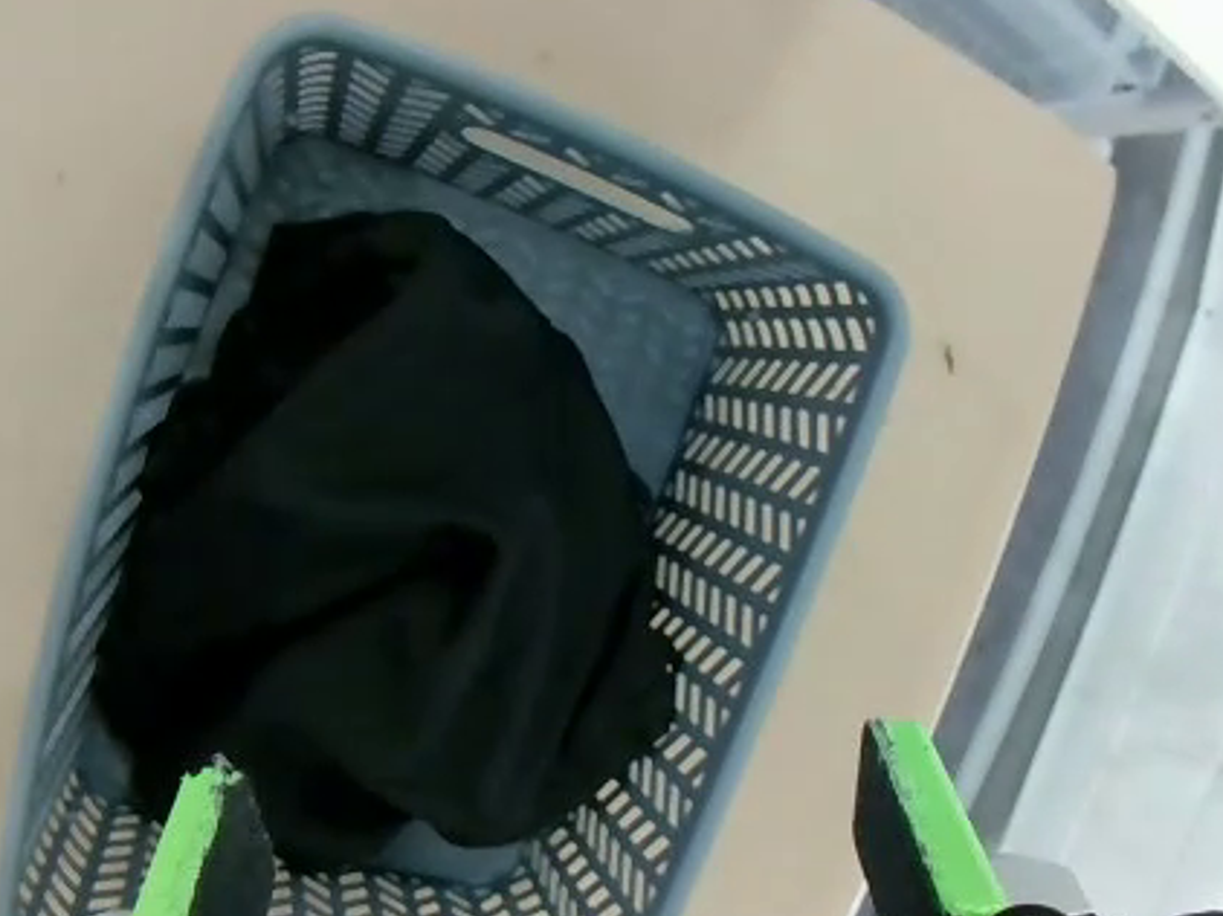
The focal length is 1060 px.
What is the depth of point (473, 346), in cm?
30.7
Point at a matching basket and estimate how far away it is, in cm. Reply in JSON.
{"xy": [789, 424], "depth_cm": 37.2}
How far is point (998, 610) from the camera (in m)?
1.58
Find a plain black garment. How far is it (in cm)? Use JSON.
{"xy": [389, 552], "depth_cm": 30.9}
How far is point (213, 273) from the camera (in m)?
0.34
